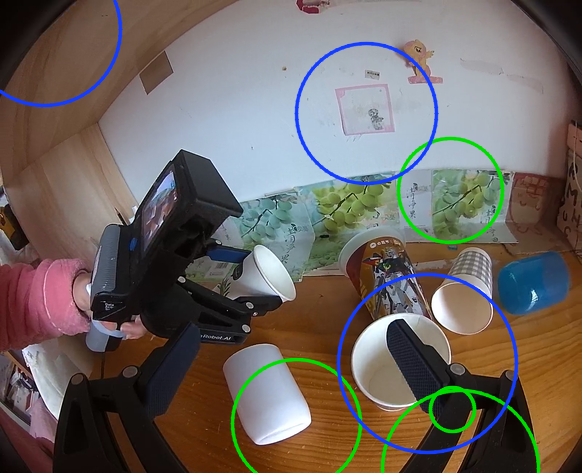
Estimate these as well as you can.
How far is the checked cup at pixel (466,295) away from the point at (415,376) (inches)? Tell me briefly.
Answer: About 6.1 in apart.
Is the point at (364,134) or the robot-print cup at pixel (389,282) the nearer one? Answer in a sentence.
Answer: The robot-print cup at pixel (389,282) sits closer.
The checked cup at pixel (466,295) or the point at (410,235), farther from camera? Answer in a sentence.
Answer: That's the point at (410,235).
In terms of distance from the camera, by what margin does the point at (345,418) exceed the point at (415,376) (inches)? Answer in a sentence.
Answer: It's 3.8 in farther away.
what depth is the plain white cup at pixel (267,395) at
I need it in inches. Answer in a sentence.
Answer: That's 6.5 in.
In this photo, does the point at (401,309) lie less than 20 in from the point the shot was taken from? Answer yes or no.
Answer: yes
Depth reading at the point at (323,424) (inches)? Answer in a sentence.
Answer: The point at (323,424) sits about 6.8 in away.
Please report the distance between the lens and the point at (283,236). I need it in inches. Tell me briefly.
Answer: Approximately 16.8 in.
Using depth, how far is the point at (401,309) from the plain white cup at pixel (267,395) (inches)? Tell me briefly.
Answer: approx 5.5 in
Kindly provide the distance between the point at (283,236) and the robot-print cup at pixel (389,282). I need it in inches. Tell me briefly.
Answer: 10.2 in
